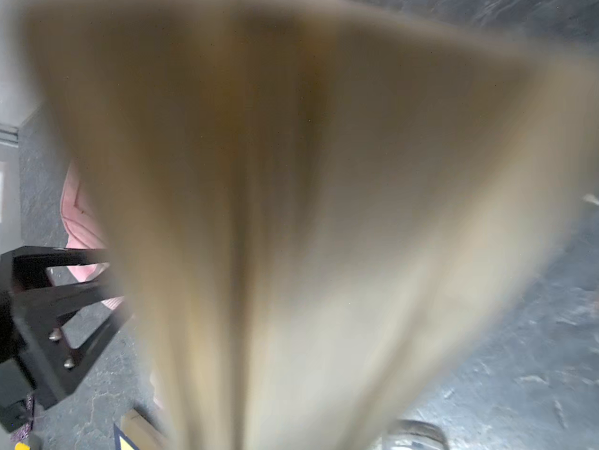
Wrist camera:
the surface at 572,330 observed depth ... 23 centimetres.
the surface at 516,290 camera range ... 24 centimetres.
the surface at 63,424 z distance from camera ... 51 centimetres.
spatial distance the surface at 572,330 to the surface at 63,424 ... 69 centimetres.
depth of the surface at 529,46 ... 23 centimetres.
